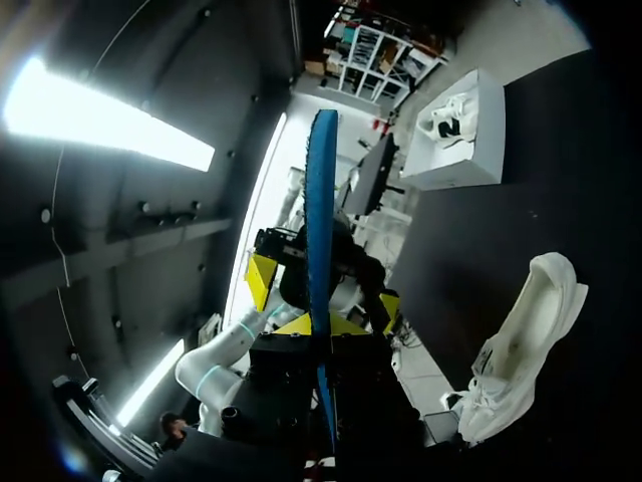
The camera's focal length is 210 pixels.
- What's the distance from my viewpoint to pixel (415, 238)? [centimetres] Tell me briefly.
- In camera coordinates, pixel (415, 238) has a depth of 66.0 cm.
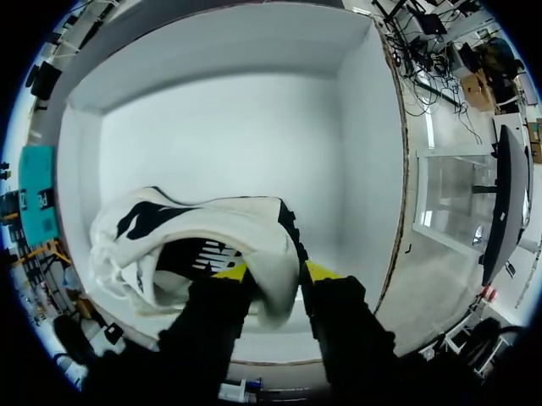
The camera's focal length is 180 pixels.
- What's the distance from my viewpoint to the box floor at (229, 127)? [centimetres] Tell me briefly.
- In camera coordinates, the box floor at (229, 127) has a depth of 17.9 cm.
